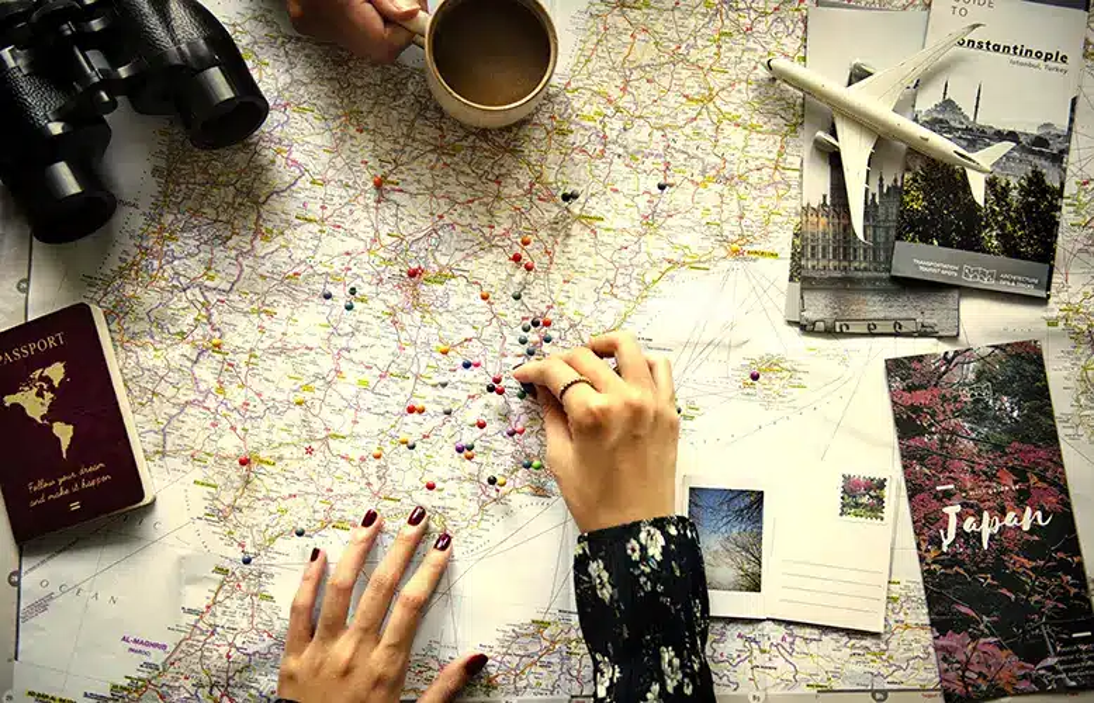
Operator: Length of the airplane wing near <855, 166> (longest side)?
a. 13.1 centimetres
b. 7.3 centimetres
Robot: b
Operator: Exceeds 9 centimetres in width: the binocular lens near <221, 107>?
a. Yes
b. No
Robot: b
Operator: Camera-to-binocular lens near <221, 107> range?
a. 65.1 centimetres
b. 237.5 centimetres
c. 124.4 centimetres
d. 34.1 centimetres
Robot: a
Operator: Planning a pinch grasp on the postcard near <796, 543>: how wide is it?
a. 11.5 centimetres
b. 25.1 centimetres
Robot: a
Operator: How wide is the white toy airplane model from the gripper's point of view?
a. 15.0 centimetres
b. 22.9 centimetres
Robot: a
